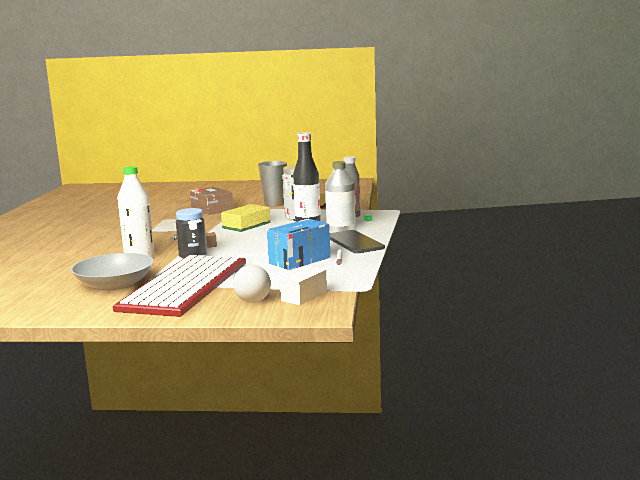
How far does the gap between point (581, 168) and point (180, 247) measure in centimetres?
442.6

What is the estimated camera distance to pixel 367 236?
5.577 ft

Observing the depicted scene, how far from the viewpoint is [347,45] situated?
16.365 ft

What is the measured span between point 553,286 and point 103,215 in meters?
2.480

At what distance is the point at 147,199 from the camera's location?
5.219ft

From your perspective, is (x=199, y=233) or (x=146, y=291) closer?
(x=146, y=291)

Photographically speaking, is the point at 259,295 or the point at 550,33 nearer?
the point at 259,295

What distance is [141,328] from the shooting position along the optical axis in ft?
4.123

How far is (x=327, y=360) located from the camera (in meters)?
2.580

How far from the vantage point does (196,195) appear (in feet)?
6.685

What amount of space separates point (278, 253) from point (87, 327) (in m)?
0.417

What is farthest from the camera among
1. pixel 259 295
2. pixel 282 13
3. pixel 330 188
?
pixel 282 13

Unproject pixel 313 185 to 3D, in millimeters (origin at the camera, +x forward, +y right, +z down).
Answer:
(1745, -15, -125)

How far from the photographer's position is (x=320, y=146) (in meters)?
2.382

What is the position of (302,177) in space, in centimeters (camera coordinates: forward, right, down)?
(173.6, -4.0, -14.3)

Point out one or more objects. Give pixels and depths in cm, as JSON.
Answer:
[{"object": "phone", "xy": [356, 241], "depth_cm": 166.4}, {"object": "bottle", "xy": [340, 199], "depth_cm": 175.0}]

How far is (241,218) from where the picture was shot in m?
1.804

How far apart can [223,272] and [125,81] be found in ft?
3.784
